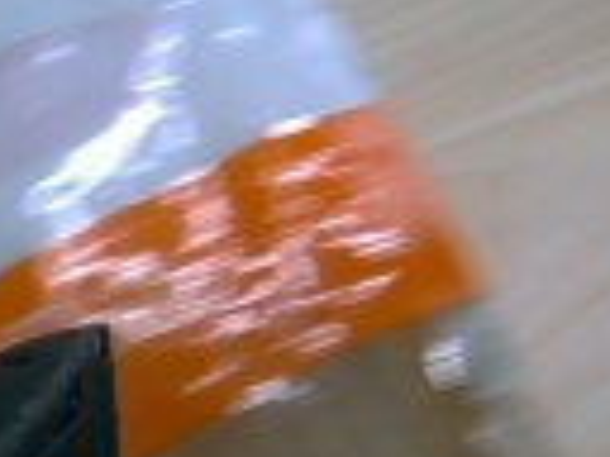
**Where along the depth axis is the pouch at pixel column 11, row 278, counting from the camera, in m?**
0.165 m

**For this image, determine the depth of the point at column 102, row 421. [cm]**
9.5 cm

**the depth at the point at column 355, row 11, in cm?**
23.9 cm

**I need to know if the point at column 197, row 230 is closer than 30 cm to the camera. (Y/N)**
Y

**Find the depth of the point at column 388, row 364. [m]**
0.150 m

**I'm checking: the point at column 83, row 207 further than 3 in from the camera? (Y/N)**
Y

